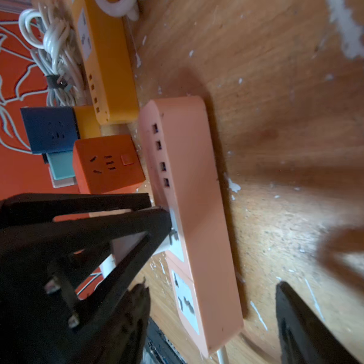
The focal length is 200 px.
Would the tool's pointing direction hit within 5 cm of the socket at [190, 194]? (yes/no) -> yes
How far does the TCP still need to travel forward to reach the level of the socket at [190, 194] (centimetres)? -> 4.7
